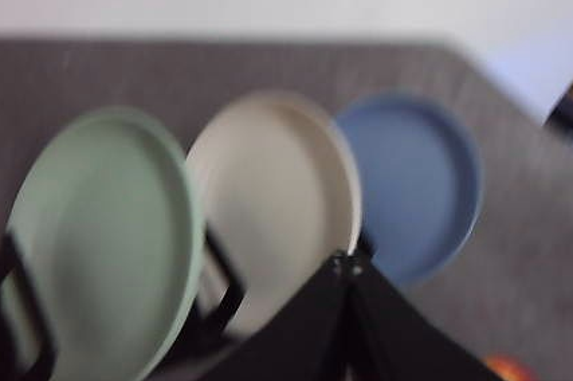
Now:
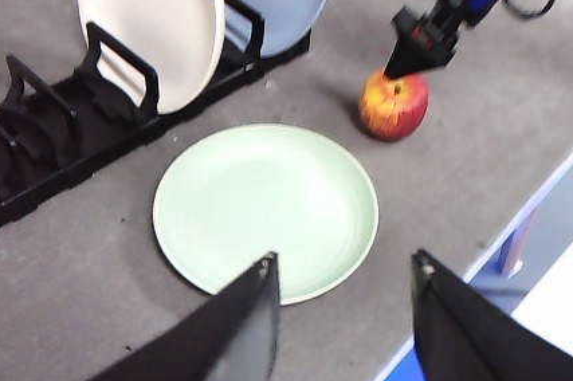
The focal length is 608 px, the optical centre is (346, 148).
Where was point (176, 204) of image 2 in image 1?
out of view
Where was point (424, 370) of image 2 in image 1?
on the gripper
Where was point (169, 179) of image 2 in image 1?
out of view
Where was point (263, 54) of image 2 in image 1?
hidden
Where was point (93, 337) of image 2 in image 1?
out of view
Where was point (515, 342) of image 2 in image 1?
on the gripper
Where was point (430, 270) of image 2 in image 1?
on the gripper
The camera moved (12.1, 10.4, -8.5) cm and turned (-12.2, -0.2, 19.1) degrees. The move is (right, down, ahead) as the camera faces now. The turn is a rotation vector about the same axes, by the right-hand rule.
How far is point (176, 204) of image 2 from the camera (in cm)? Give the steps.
Match in image 1: out of view, so can't triangulate
Depth ≈ 55.0 cm
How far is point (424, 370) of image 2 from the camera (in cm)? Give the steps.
Match in image 1: it moves with the camera, so can't triangulate
Depth ≈ 12.0 cm
